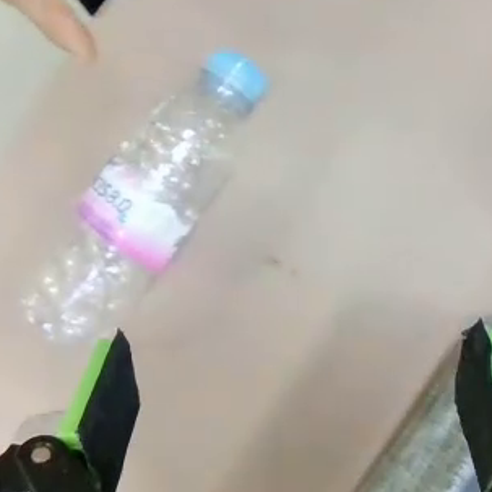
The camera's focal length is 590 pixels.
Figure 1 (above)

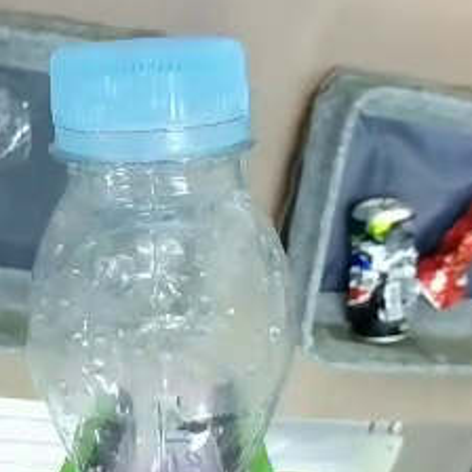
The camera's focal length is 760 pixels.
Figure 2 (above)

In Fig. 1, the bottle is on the left.
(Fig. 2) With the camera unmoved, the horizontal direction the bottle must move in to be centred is right.
